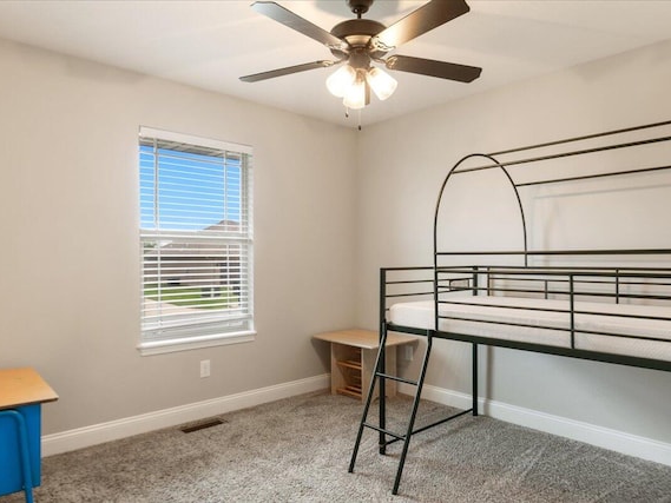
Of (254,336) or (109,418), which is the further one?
(254,336)

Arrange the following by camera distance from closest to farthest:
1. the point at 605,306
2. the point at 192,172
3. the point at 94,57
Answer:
1. the point at 605,306
2. the point at 94,57
3. the point at 192,172

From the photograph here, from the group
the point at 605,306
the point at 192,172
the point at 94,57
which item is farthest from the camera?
the point at 192,172

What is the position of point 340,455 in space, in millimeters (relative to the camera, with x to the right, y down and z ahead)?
(28, 1147, 2676)

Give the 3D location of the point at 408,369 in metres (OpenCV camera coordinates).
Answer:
(0.59, 0.95, 3.80)

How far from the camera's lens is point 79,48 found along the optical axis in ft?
8.85

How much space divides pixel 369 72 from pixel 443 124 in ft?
5.52

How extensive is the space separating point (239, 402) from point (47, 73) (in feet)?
7.89

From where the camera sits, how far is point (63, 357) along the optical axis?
2.75 meters

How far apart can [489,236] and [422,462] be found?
157cm

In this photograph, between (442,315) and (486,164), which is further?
(486,164)

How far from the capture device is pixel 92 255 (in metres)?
2.86

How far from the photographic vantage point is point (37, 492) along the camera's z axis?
7.53ft

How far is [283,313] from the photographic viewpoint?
3.77 meters

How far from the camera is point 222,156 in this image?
3.47 meters

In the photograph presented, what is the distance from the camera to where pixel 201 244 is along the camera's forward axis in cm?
337

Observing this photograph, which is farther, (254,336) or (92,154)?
(254,336)

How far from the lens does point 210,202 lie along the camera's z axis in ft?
11.2

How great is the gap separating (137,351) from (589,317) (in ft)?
8.42

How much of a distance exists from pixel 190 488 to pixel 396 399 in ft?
5.87

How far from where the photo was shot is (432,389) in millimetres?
3635

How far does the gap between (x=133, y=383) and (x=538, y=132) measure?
3034 mm

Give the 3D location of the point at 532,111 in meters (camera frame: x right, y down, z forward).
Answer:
(1.29, -0.92, 3.08)
